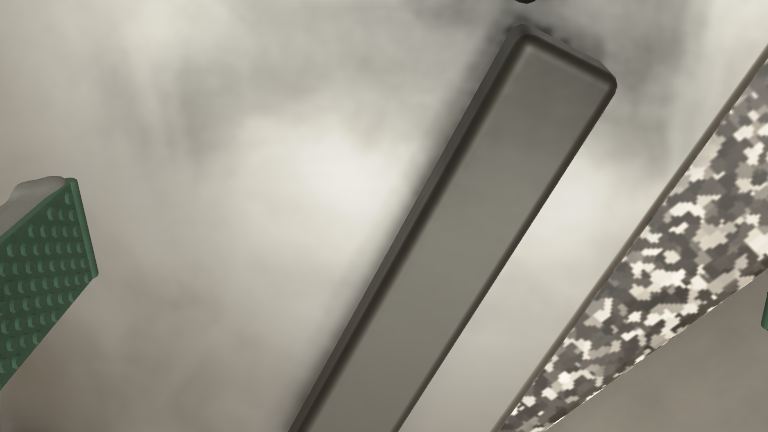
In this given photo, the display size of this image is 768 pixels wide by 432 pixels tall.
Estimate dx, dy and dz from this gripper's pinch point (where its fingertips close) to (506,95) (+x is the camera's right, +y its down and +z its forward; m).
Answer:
(0.021, -0.032, 0.014)

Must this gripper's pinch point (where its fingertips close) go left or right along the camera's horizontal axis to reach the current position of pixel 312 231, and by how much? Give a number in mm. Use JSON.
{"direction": "left", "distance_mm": 33}

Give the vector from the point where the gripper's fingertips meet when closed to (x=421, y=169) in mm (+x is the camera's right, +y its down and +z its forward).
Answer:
(1, -15, 46)

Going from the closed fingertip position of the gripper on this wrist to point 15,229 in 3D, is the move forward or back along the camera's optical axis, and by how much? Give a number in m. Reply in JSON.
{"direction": "back", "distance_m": 0.026}

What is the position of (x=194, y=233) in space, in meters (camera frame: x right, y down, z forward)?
(-0.060, 0.006, 0.234)

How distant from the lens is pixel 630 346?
0.846ft

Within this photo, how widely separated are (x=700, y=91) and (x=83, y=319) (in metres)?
0.208

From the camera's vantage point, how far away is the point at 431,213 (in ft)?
0.675

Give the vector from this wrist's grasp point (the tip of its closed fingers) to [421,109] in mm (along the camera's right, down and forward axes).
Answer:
(0, -32, 37)

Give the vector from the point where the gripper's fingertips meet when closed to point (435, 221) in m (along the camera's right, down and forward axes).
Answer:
(0.004, 0.000, 0.031)

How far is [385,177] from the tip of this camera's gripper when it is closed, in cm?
5.0

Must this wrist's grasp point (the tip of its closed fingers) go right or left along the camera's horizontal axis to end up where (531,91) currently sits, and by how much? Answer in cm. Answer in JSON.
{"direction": "right", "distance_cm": 2.7}

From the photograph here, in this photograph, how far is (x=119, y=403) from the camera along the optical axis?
26.5cm

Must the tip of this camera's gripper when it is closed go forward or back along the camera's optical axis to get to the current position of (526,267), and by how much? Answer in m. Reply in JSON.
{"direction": "forward", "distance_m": 0.059}

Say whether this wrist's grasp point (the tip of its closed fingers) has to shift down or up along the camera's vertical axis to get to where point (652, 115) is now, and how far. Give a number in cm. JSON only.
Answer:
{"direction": "up", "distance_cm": 3.0}

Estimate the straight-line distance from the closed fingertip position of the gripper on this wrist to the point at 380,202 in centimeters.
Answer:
5.2

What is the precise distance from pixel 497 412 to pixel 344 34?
0.141 metres

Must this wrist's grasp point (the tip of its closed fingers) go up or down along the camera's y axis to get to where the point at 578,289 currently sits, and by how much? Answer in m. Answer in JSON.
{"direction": "down", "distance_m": 0.023}

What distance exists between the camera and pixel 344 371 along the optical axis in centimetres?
23.0

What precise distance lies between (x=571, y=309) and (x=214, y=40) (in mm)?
139
